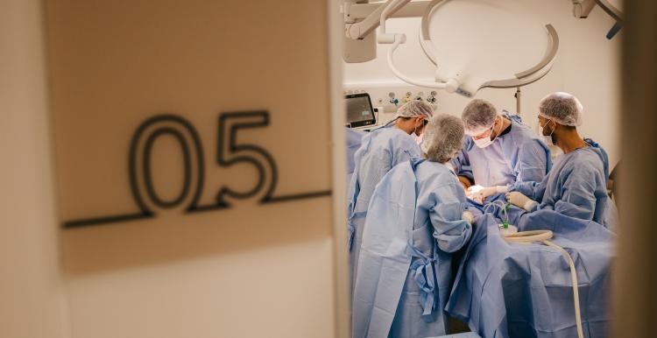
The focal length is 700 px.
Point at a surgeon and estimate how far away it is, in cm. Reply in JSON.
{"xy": [379, 164], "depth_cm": 406.3}
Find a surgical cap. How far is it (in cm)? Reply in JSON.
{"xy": [442, 137], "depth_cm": 351.6}
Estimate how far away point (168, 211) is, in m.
1.995
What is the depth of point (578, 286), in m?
3.064
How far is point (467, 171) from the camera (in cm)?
478.5
